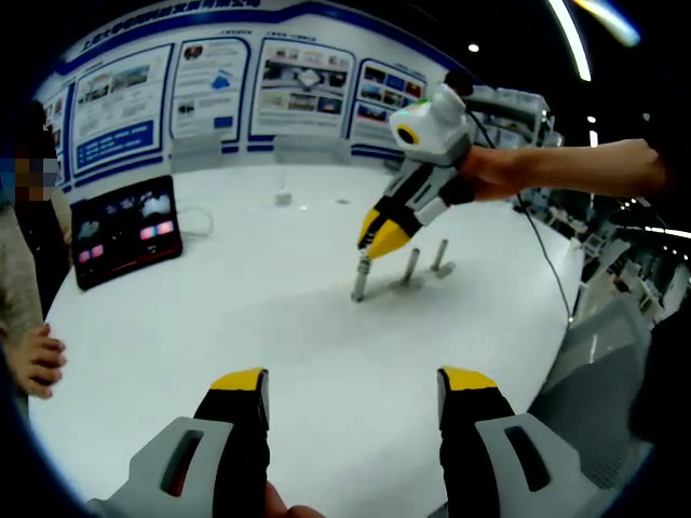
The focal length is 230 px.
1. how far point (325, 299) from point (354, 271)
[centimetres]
Roughly 8.0 centimetres in a straight line.
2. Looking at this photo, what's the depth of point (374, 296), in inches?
11.9 inches, roughly.
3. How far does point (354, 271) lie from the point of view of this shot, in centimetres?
It's 34.5 centimetres away.
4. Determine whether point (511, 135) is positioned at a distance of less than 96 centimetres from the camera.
No.
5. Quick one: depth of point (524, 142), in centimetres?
Looks like 177.3 centimetres.
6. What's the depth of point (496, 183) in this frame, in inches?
Roughly 8.4 inches from the viewpoint.
